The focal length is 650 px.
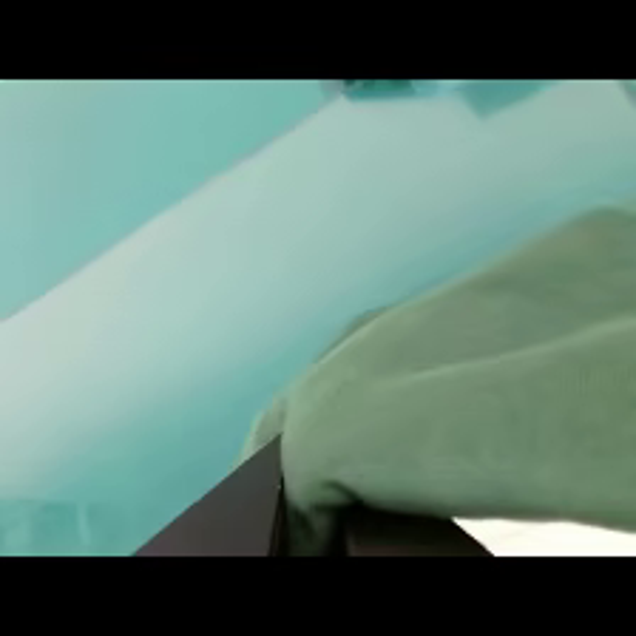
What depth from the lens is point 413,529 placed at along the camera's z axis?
4.63 inches

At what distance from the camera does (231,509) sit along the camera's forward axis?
0.121 m

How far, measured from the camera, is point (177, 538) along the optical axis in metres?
0.110

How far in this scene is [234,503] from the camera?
0.123 m

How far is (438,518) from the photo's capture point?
0.118 m

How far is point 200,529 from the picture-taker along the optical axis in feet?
0.368

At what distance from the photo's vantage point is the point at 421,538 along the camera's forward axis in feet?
0.373

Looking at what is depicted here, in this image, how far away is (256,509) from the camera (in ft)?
0.406

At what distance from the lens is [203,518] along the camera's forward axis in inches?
4.58
